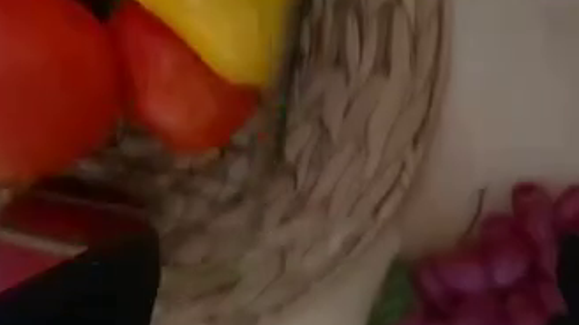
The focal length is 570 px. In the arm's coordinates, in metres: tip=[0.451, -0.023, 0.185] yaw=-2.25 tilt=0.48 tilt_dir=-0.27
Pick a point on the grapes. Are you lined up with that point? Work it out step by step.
Grapes: pixel (500, 276)
Where the gripper would land: (415, 229)
Gap right in the image ≈ 0.037 m
Gap up in the image ≈ -0.019 m
Image right, in the arm's axes = (cos(yaw), sin(yaw)) = (cos(-2.25), sin(-2.25)) = (-0.628, -0.778)
Image up, in the arm's axes = (-sin(yaw), cos(yaw)) = (0.778, -0.628)
Move = gap right × image right + gap up × image up = 0.037 × (-0.628, -0.778) + (-0.019) × (0.778, -0.628) = (-0.038, -0.017) m
Goal = tip + move = (0.451, -0.023) + (-0.038, -0.017) = (0.413, -0.040) m
Length of the move = √((-0.038)² + (-0.017)²) = 0.042 m
Lined up (within 0.02 m)? 0.042 ≥ 0.02, so no
